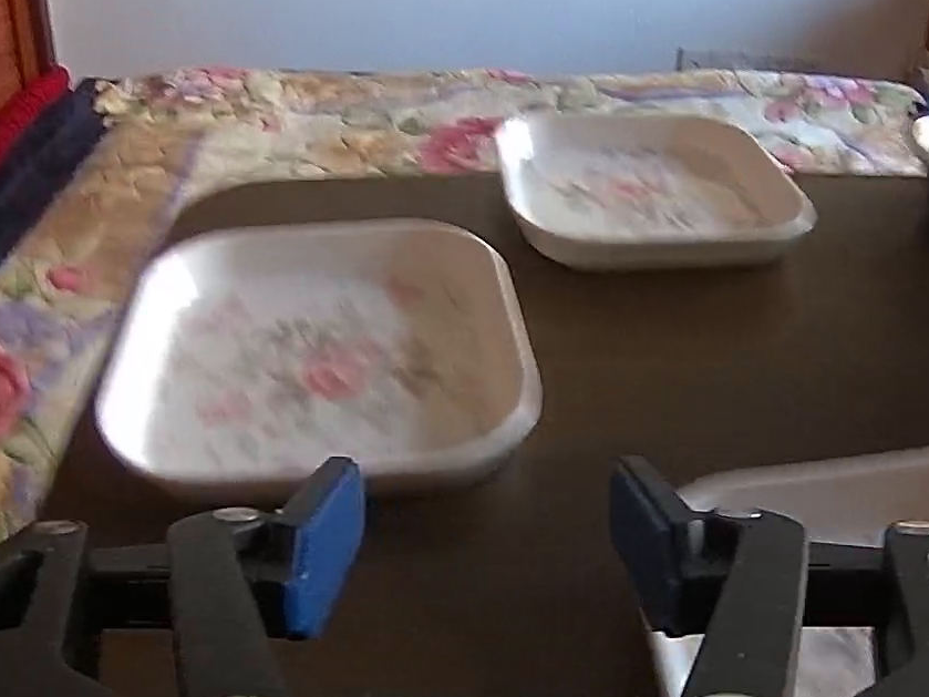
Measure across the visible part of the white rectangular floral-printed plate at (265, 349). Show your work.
Actual span ≈ 15.3 cm
Edges: (106, 371), (530, 347)
Span in the image = √((530 - 106)² + (371 - 347)²) = 425 px
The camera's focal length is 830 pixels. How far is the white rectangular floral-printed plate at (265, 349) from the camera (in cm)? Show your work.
Distance = focal length · actual span / span in the image = 830 · 15.3 / 425 = 29.9 cm
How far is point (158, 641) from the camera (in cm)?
20.6
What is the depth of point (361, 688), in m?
0.199
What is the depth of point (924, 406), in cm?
29.3
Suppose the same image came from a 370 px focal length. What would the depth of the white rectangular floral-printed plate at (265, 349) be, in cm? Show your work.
Distance = focal length · actual span / span in the image = 370 · 15.3 / 425 = 13.3 cm
